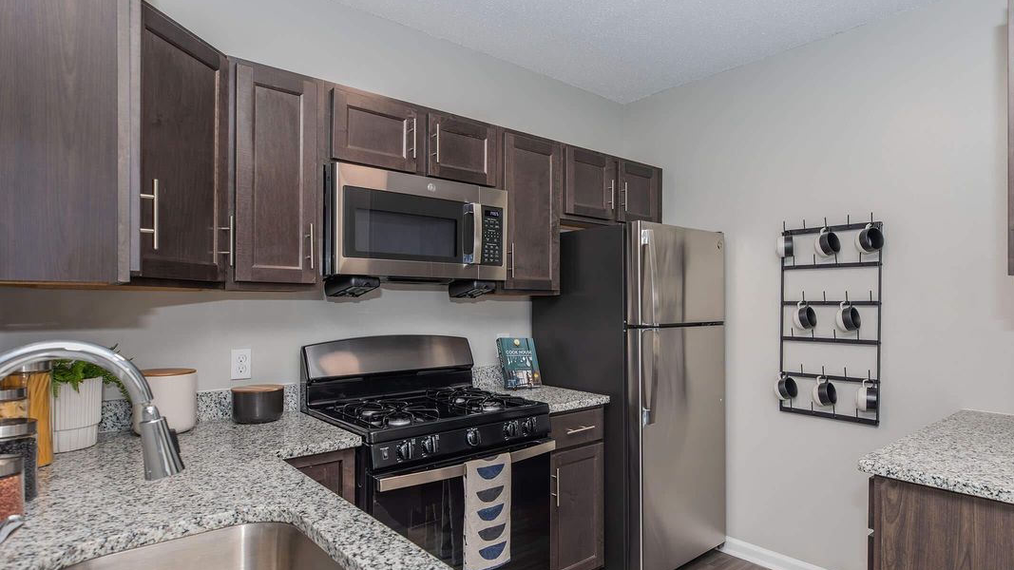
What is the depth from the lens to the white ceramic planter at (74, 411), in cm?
173.5
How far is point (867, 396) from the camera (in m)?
2.670
